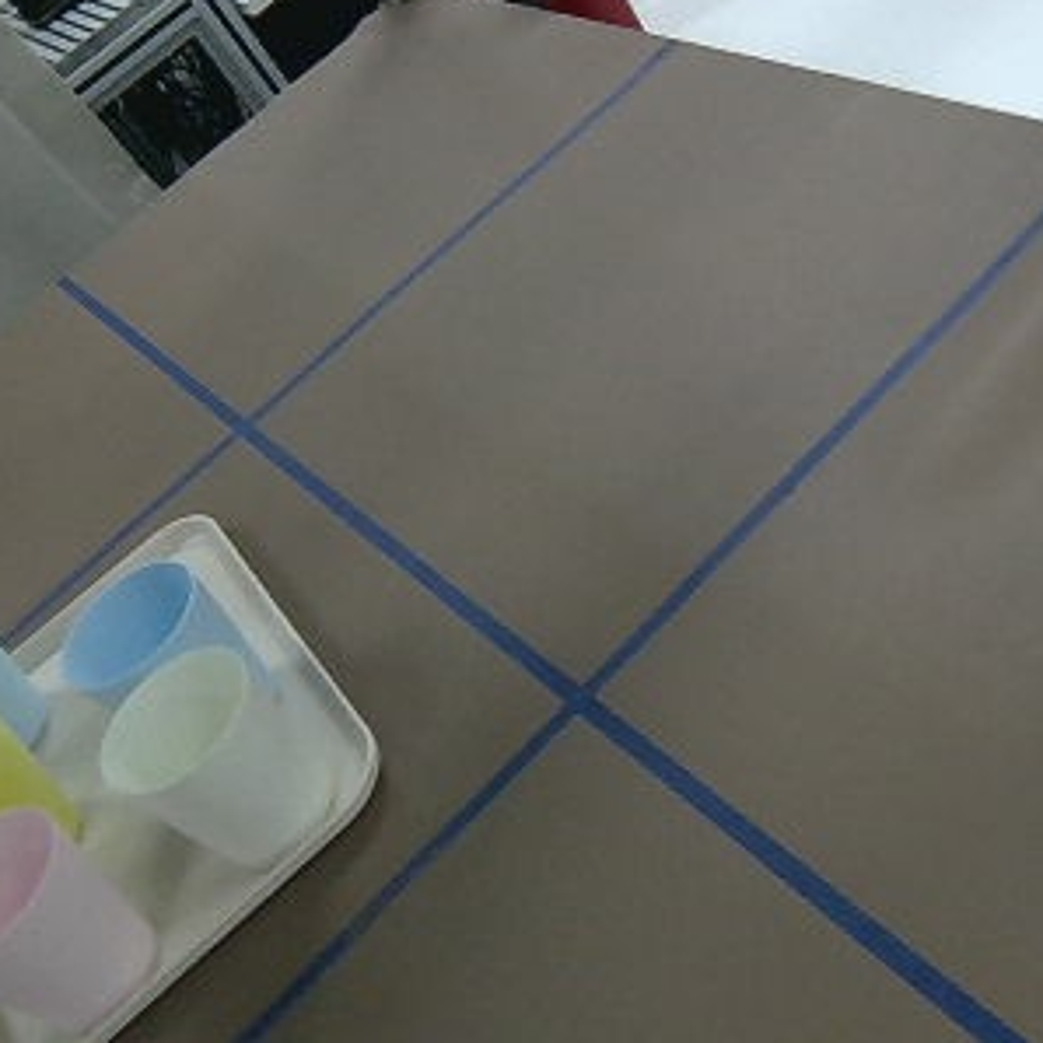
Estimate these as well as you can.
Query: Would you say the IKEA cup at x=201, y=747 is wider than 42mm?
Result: yes
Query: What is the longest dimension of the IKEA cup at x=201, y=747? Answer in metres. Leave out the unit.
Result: 0.100
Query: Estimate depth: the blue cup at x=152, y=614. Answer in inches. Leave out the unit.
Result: 31.5
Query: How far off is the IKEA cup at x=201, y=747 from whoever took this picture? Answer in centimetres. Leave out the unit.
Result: 73.8
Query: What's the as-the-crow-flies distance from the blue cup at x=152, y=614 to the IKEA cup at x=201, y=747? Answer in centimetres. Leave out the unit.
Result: 9.4
